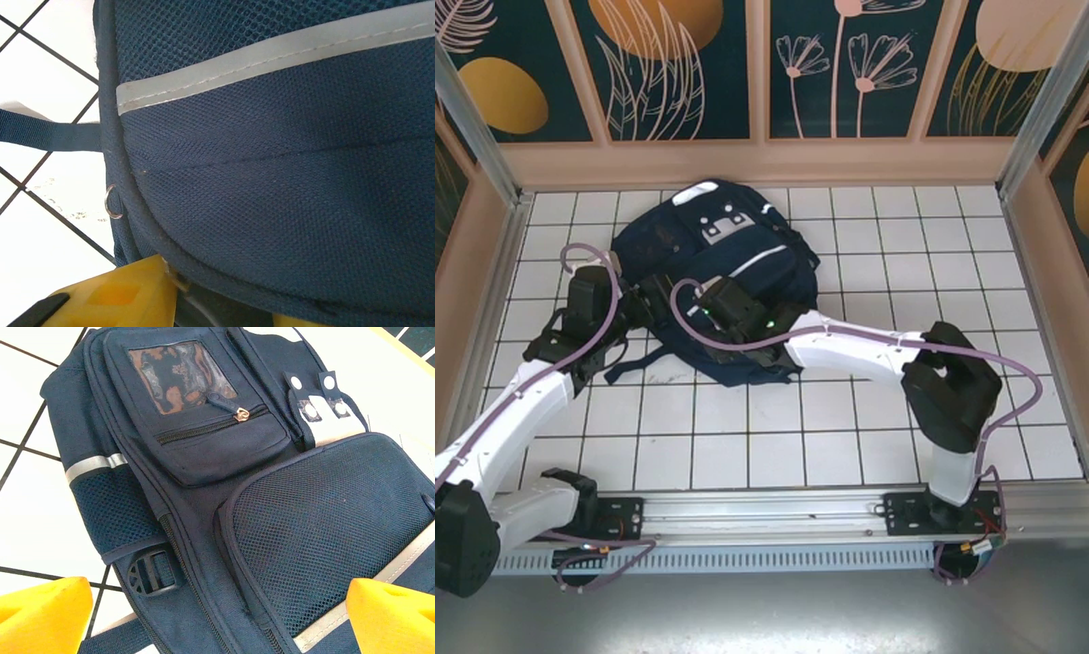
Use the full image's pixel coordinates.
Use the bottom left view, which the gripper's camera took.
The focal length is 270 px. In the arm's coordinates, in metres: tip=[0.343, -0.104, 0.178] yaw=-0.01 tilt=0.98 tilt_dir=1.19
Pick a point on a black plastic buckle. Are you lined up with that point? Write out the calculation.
Black plastic buckle: at (152, 574)
Going straight down, the gripper lands at: (133, 603)
Error right in the picture ≈ 0.009 m
Error up in the picture ≈ 0.020 m
Picture right, in the arm's axes = (cos(yaw), sin(yaw)) = (cos(-0.01), sin(-0.01)) = (1.000, -0.010)
Picture up, in the arm's axes = (-sin(yaw), cos(yaw)) = (0.010, 1.000)
Move = error right × picture right + error up × picture up = 0.009 × (1.000, -0.010) + 0.020 × (0.010, 1.000) = (0.009, 0.020) m
New position = tip + move = (0.343, -0.104) + (0.009, 0.020) = (0.352, -0.084) m
Length of the move = √(0.009² + 0.020²) = 0.022 m
Lined up (within 0.02 m)? 0.022 ≥ 0.02, so no
